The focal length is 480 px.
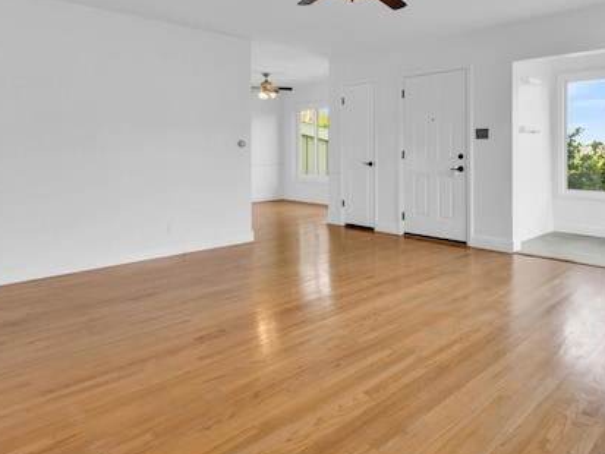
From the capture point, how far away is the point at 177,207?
5.76 m

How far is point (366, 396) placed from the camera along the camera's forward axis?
2315 mm

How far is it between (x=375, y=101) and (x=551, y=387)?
5.10 meters

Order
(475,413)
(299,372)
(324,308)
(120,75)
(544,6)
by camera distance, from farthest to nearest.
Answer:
(120,75)
(544,6)
(324,308)
(299,372)
(475,413)

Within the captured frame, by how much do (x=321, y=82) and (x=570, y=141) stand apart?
531cm

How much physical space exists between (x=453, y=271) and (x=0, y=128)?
4.33 m

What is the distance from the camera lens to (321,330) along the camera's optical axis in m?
3.18

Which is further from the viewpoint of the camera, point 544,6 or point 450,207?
point 450,207

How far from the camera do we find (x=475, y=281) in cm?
416

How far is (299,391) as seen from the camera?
2.40 m

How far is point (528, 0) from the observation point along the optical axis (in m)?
4.22

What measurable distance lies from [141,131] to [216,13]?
149 cm

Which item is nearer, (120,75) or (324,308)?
(324,308)

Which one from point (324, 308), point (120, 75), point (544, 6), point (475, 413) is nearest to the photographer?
point (475, 413)

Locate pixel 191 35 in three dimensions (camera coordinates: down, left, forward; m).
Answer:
(-2.22, 1.27, 5.63)

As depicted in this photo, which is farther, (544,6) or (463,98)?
(463,98)

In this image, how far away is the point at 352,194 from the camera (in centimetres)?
727

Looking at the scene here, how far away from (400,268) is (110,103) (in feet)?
11.3

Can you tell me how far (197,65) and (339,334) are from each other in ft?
13.1

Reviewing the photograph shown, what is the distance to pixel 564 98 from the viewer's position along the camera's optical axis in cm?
610

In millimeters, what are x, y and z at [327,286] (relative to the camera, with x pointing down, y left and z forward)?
(511, -229, 4206)

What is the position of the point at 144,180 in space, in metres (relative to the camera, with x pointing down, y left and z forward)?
(-0.52, 1.71, 5.47)

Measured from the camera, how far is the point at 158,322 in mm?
3494
